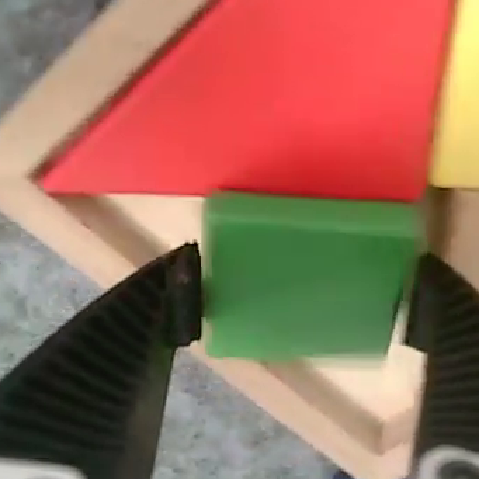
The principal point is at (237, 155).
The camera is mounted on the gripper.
What are the coordinates, in inches, of the red triangle in a camera-centered frame with axes x forward, y left, z up?
Answer: (4.2, -0.4, 0.6)
I need the 3D location of the green square in the camera's coordinate frame (x forward, y left, z up). What is it in inches?
Answer: (4.7, -0.5, -0.9)
